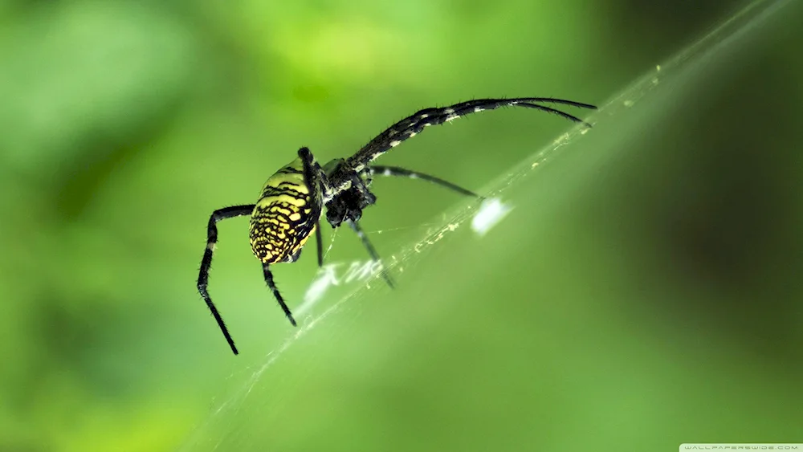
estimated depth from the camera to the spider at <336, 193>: 3.3 in
